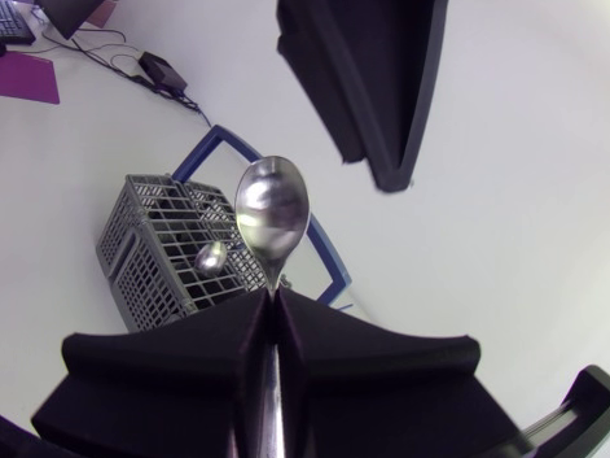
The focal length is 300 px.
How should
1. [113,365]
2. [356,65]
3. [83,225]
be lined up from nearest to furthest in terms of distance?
[113,365] < [356,65] < [83,225]

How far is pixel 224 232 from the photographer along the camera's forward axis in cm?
32.1

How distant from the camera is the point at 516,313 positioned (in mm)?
601

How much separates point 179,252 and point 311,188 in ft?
1.945

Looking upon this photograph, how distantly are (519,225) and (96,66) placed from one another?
124.6 cm

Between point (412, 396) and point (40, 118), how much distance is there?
0.602 m

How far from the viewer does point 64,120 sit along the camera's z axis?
0.382 m

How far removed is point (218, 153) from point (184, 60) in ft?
1.804

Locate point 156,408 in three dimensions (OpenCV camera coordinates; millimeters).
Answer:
(-23, 29, 36)

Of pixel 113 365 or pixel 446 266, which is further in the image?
pixel 446 266

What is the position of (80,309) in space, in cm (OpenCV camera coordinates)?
(-22.9, 8.8, 23.3)

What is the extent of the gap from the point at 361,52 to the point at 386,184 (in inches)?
2.15

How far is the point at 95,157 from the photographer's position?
0.399 meters

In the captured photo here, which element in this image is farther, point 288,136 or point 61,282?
point 288,136

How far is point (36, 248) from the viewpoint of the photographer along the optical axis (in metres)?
0.225

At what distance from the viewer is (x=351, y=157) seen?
154mm

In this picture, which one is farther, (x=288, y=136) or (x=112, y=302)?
(x=288, y=136)

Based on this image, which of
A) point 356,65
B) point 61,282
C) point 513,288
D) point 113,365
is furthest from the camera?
point 513,288

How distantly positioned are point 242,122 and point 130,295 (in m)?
0.753

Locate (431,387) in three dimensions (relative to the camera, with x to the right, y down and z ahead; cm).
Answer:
(2.3, 2.8, 4.4)

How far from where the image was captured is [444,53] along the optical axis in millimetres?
625

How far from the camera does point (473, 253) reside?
2.124 feet

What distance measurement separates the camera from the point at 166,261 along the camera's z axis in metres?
0.225
